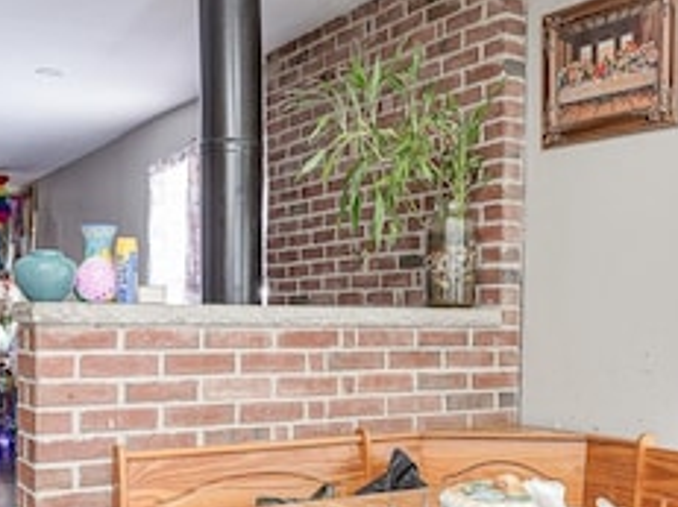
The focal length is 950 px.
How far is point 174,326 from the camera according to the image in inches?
106

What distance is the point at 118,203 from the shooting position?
7.51 metres

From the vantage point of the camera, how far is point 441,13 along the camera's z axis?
382cm

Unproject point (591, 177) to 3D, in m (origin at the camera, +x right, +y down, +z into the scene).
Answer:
(0.85, -0.24, 3.22)

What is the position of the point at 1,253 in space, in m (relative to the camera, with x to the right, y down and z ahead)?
(-3.62, 0.04, 10.39)

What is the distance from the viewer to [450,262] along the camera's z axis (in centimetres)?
340

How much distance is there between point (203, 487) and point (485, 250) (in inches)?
57.1

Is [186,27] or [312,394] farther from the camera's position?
[186,27]

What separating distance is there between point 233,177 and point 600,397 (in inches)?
58.8

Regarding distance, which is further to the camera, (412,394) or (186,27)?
(186,27)

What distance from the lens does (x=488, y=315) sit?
3399 mm

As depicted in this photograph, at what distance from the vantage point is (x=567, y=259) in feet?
10.8

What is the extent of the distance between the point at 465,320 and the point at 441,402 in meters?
0.30

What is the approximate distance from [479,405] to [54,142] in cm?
542

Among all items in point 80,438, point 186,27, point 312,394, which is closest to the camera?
point 80,438

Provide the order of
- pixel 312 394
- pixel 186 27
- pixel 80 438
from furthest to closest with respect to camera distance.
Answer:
pixel 186 27 > pixel 312 394 > pixel 80 438

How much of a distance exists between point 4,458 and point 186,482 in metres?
5.88

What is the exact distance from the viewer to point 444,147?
3.62 metres

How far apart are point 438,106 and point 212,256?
103cm

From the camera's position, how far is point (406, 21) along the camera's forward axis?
4.02m

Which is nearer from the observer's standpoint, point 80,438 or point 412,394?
point 80,438

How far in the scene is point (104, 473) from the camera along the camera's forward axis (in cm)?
255

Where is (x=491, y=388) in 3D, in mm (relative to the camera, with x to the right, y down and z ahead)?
(559, 500, 3419)
